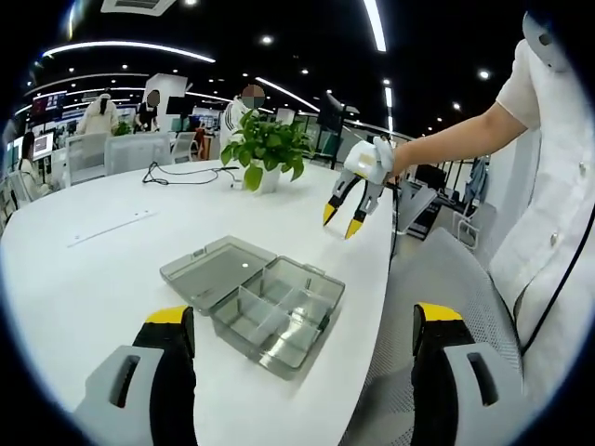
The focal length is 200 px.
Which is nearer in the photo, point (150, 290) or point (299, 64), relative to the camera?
point (150, 290)

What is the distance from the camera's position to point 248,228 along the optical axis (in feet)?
1.530

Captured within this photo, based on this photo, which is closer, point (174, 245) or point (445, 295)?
point (445, 295)

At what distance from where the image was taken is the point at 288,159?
2.227ft

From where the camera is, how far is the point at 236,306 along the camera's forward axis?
0.229m

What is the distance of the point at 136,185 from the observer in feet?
1.821

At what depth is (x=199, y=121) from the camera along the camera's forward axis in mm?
4092

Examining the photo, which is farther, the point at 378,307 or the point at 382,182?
the point at 382,182

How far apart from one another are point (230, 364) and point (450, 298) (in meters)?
0.301

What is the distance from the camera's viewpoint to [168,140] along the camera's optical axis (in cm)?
91.2

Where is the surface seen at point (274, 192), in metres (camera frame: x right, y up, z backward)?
(-0.108, 0.117, -0.776)

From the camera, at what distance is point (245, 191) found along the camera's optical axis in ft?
2.348

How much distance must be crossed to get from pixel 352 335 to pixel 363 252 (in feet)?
0.875

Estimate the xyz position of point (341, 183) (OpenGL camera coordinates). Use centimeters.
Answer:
(7.9, 7.6, -37.8)

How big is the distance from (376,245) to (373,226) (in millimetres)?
153

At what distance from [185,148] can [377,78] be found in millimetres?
4045

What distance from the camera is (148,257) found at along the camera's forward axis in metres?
0.273

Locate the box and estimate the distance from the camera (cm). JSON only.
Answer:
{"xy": [270, 348], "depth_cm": 19.8}
